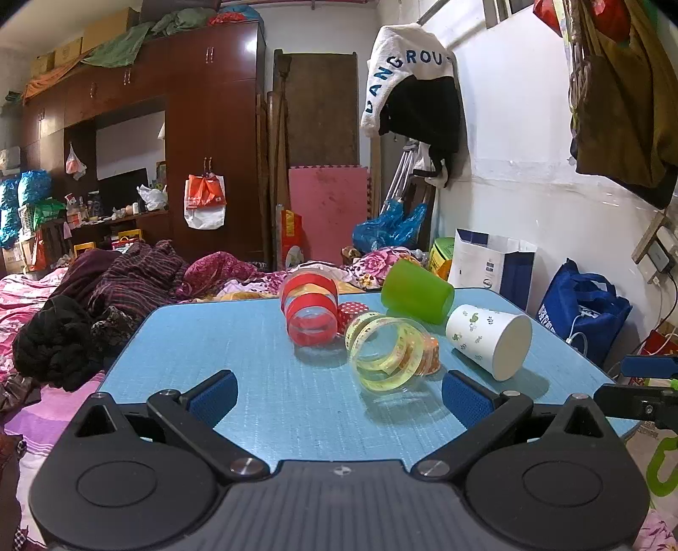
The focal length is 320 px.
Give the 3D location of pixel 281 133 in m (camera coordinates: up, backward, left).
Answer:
(1.401, -2.340, 0.475)

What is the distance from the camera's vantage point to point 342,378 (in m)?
0.29

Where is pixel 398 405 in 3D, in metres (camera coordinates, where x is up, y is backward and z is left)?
(-0.088, -0.254, -0.051)

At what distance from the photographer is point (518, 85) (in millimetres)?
731

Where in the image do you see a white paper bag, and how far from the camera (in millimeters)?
(487,259), 776 millimeters

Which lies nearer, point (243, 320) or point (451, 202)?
point (243, 320)

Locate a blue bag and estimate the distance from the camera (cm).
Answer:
(581, 310), 57.0 cm

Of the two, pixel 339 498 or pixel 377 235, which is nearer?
pixel 339 498

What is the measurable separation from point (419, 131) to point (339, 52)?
1926mm

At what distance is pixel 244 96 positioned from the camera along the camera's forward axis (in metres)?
1.87

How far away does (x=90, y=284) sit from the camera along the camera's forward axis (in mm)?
870

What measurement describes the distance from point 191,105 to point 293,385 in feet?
7.95

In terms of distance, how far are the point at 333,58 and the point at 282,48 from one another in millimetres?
483

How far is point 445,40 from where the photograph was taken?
1.07 metres

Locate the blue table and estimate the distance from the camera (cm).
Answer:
(212,339), 34.6 cm

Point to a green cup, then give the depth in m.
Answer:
(418,293), 0.376 m

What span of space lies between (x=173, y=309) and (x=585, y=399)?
0.47 m

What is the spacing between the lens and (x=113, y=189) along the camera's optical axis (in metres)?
2.22

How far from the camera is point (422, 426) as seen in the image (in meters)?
0.23

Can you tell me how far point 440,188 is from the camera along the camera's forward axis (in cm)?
140.4
